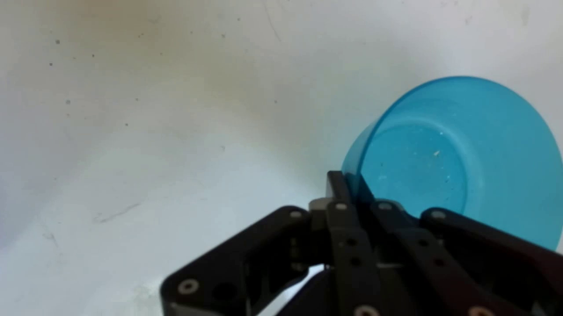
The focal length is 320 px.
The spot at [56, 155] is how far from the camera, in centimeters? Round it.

20 centimeters

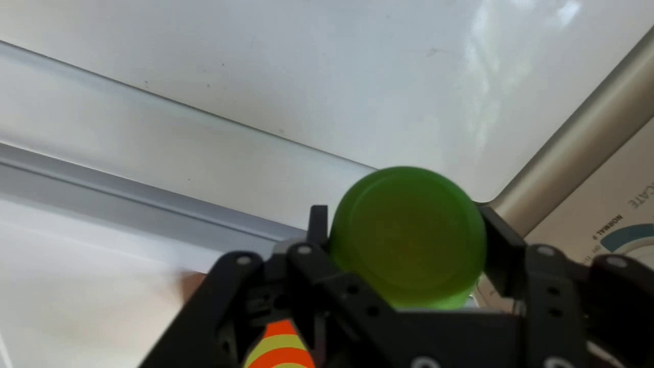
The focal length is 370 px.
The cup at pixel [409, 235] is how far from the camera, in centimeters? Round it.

14 centimeters

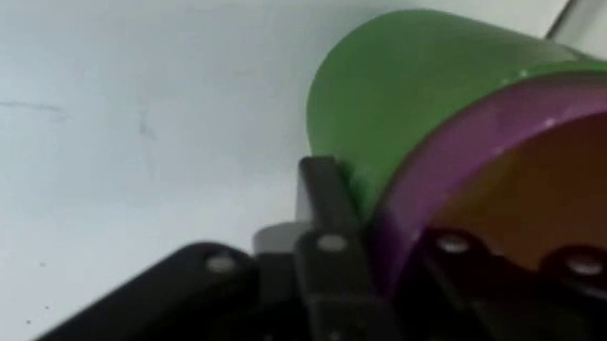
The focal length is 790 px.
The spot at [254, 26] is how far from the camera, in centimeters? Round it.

24 centimeters

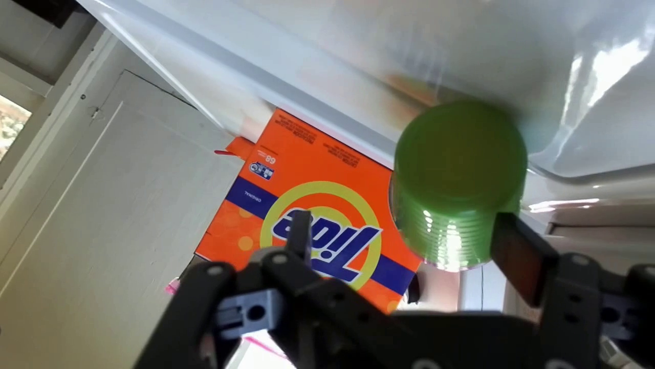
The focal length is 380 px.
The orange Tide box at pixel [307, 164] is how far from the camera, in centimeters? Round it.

41 centimeters

